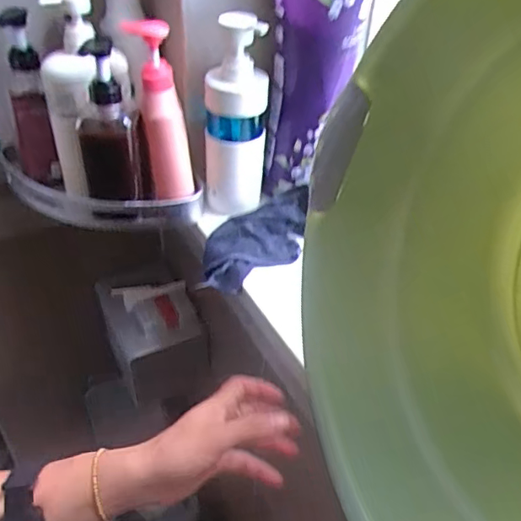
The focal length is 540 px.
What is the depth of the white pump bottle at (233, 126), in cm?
67.0
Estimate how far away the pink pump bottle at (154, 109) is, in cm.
65.7
